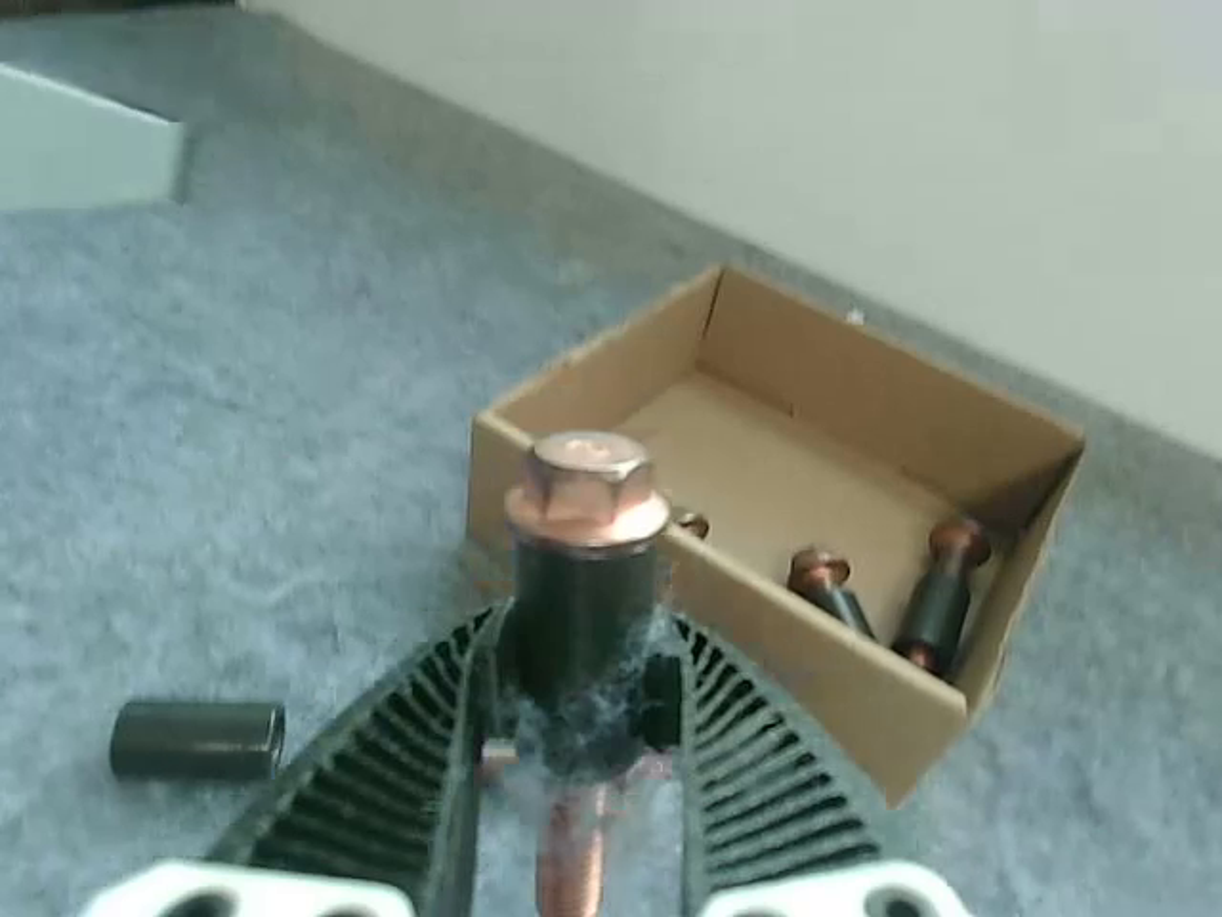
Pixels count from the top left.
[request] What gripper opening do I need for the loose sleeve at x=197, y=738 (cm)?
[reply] Around 1.8 cm across.
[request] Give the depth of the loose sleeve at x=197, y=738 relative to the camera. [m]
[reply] It's roughly 0.196 m from the lens.
